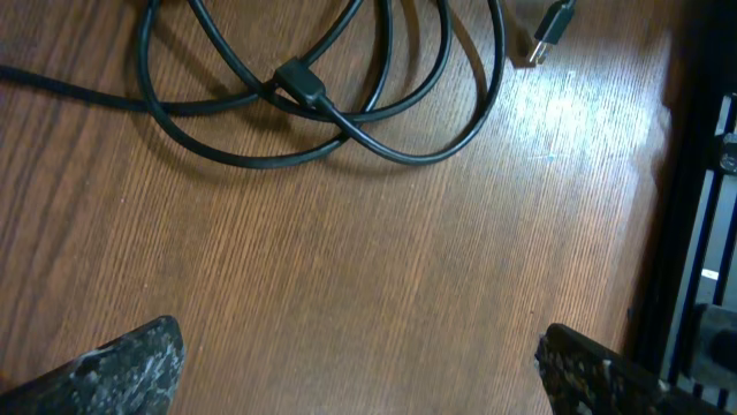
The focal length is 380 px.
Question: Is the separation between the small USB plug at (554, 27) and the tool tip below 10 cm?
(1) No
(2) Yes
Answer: (1)

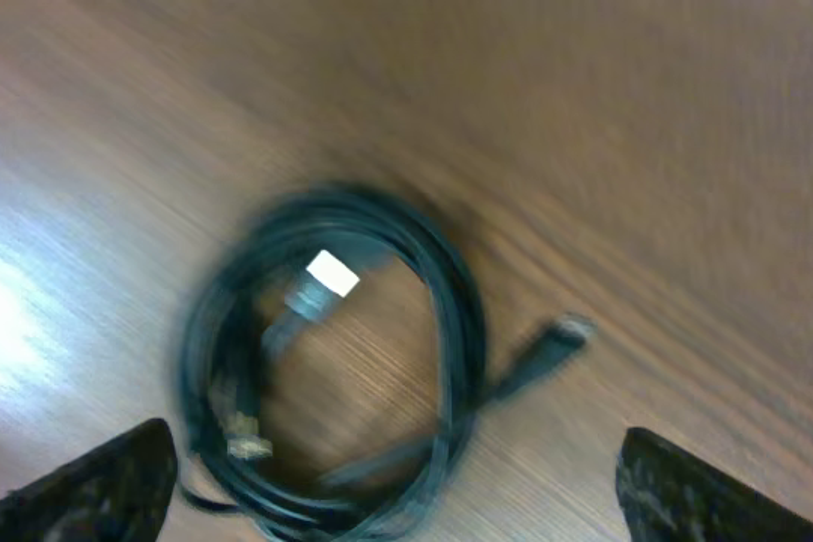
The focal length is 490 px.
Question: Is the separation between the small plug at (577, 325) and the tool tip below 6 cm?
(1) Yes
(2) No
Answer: (2)

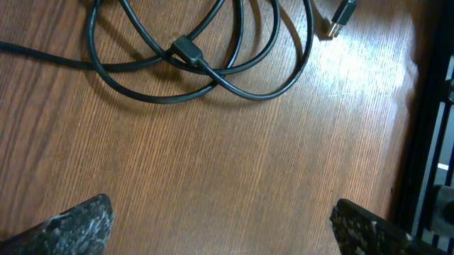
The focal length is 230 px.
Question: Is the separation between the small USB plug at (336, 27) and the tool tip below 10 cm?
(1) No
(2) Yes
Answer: (1)

